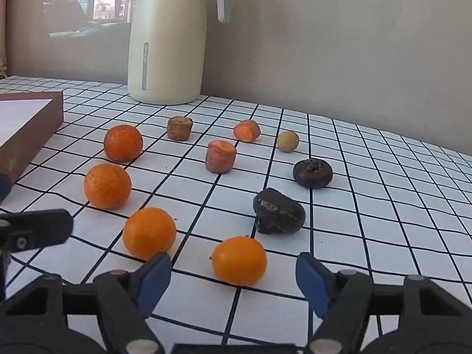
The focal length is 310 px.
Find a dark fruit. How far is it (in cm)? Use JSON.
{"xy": [279, 213], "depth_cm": 22.6}
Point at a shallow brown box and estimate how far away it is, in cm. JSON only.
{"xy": [6, 127], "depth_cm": 35.3}
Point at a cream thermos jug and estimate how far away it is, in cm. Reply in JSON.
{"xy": [167, 46], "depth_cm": 45.2}
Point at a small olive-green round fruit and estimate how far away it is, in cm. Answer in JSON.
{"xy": [288, 141], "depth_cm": 38.0}
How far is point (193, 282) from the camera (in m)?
0.191
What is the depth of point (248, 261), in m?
0.182
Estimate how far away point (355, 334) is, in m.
0.061
